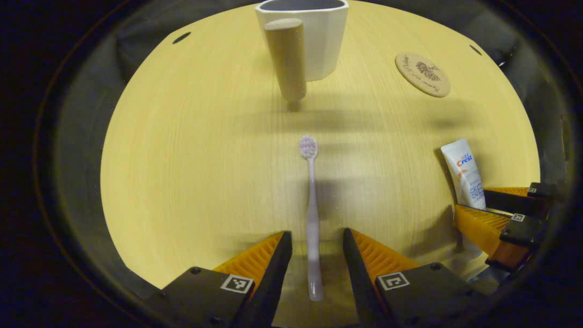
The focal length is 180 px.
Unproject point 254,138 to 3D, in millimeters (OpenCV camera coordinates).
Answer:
(-36, -28, 159)

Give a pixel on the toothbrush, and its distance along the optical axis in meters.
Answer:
(312, 217), 0.132 meters

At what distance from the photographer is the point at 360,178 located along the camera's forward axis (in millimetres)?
142

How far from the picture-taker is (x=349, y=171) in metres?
0.144

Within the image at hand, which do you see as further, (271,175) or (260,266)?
(271,175)

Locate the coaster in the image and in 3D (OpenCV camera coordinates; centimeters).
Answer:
(422,74), at (17.6, -14.1, 15.1)

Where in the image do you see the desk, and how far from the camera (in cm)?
(191, 151), 16.6 cm

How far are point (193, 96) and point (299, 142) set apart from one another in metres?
0.163

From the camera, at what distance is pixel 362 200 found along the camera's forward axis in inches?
5.41

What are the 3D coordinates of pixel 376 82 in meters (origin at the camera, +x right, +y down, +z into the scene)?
(0.096, -0.107, 0.158)

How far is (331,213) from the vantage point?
0.453 feet

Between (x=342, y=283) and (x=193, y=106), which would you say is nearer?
(x=342, y=283)

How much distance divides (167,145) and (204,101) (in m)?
0.078

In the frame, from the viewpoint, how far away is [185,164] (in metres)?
0.164

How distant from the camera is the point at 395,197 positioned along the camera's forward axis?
13.4 centimetres

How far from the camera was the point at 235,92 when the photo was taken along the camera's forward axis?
174mm

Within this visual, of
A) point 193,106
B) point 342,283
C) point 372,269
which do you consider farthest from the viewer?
point 193,106

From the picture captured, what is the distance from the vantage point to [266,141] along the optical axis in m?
0.157

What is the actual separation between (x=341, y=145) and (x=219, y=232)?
15.3 centimetres

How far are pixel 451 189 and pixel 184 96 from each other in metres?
0.361

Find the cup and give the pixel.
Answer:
(314,33)
